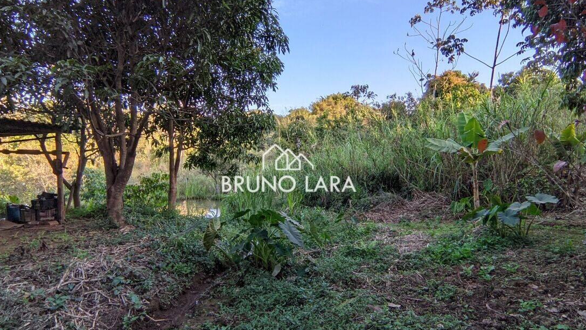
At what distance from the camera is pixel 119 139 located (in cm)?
507

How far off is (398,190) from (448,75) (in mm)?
6150

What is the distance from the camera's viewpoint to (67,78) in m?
3.08

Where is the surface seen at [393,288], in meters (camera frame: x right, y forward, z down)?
(0.77, 2.68, 0.94)

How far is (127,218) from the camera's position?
15.1 ft

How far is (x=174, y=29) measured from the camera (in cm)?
426

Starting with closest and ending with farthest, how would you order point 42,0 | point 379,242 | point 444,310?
1. point 444,310
2. point 42,0
3. point 379,242

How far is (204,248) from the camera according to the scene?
3.65m

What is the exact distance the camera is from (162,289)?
284cm

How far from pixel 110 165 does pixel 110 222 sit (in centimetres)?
75

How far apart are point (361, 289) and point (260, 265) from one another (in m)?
1.02

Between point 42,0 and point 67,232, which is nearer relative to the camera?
point 42,0

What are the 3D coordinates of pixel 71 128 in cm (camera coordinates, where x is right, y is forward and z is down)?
(-275, 435, -46)

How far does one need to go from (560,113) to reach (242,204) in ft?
17.6

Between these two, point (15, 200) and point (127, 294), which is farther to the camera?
point (15, 200)

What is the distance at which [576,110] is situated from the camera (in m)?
4.31

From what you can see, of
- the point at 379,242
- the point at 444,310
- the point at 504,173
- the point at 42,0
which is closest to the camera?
the point at 444,310

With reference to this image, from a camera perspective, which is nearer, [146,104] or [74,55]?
[74,55]

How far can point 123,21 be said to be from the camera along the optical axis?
3.87 m

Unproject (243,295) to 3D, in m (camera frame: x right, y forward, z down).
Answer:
(-0.38, 2.68, 1.00)

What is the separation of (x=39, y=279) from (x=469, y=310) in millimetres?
3086

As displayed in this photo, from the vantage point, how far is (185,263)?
334 centimetres

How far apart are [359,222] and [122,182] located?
338 cm
